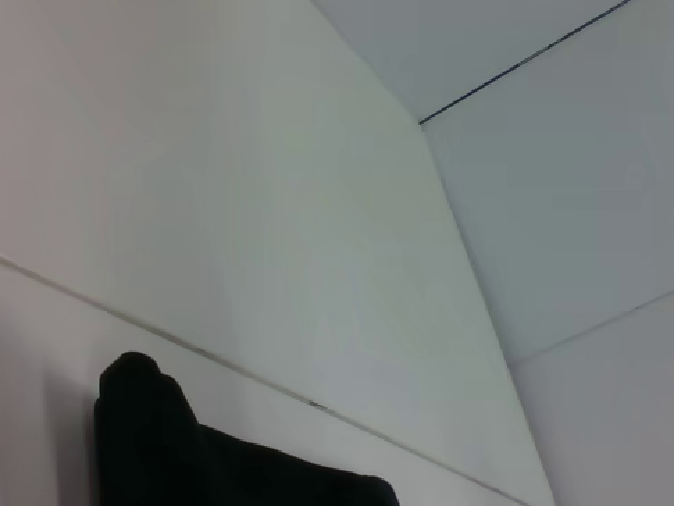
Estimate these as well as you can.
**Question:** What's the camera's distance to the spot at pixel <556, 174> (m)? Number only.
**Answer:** 1.049

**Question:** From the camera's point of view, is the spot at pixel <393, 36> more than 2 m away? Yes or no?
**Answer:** no

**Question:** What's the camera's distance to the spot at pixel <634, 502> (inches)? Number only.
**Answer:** 33.8

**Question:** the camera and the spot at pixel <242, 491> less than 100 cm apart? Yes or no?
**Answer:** yes

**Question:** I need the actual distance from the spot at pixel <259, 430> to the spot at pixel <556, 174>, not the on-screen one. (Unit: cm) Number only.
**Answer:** 68.8

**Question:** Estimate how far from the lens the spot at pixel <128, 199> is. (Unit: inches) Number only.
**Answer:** 18.4

